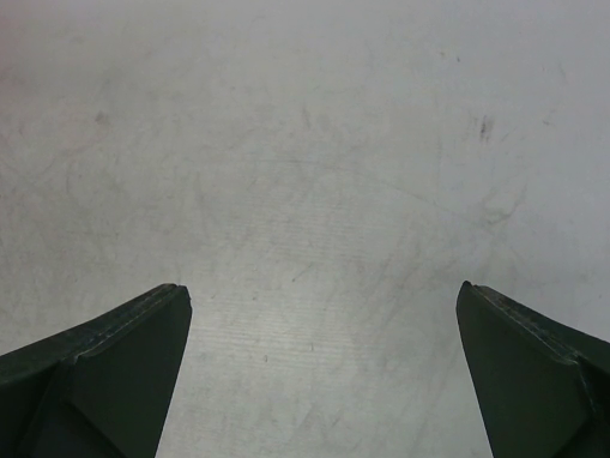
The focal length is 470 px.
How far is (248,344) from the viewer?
1.279 feet

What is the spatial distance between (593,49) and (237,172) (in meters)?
0.360

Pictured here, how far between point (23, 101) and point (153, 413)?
517 millimetres

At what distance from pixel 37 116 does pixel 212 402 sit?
0.361m

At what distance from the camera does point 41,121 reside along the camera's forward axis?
0.509 meters

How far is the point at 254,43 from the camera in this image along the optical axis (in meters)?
0.503

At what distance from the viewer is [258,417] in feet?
1.209

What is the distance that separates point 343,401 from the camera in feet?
1.191

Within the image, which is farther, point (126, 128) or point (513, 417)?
point (126, 128)

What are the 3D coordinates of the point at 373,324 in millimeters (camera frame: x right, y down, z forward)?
(55, 77, 380)

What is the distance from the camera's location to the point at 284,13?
511 millimetres

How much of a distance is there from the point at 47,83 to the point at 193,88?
17.3 centimetres

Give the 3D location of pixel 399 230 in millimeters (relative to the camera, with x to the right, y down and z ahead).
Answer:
(82, 2, 404)

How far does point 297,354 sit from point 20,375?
12.49 inches

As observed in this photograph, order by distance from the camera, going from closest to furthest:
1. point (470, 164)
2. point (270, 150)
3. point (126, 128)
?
point (470, 164) → point (270, 150) → point (126, 128)

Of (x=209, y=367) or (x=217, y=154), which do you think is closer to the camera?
(x=209, y=367)

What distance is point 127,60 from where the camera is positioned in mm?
522

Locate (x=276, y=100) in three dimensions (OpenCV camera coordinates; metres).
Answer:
(-0.028, -0.129, 0.472)

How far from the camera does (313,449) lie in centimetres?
35.4

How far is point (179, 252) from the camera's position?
42.9cm

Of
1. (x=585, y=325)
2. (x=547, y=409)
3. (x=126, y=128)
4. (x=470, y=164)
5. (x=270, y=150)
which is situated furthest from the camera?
(x=126, y=128)

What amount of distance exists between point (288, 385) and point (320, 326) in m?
0.052

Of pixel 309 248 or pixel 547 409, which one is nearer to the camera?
pixel 547 409
